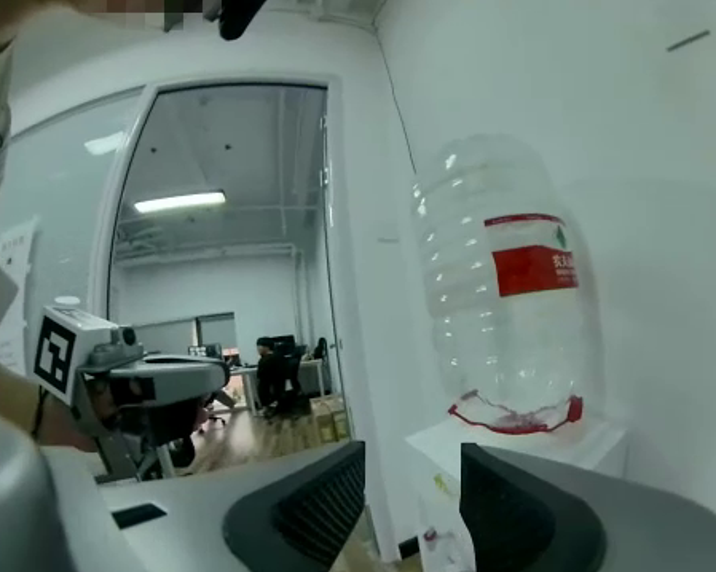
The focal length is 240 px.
Pixel (444, 201) is how far from the camera (cm)? Roughly is fine. Just the number.
33
pixel (426, 252) or pixel (310, 273) nearer to camera
pixel (426, 252)
From this vantage point, how far off is pixel (442, 179) (cm)? Roughly is fine. Just the number.
33
Guess how far pixel (358, 430) is from the lens. Report lengths in cm. Roughly is fine. Just the number.
81
What's the range from the camera to pixel (388, 126) (cm)? Roughly is fine. Just the number.
110
Looking at this photo, what's the depth of pixel (222, 429) (cm)? Roughly is fine. Just the number.
298
